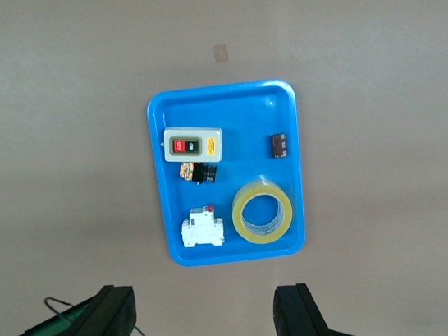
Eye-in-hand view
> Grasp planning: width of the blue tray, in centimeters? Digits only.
26.5
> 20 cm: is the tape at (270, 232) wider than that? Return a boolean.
False
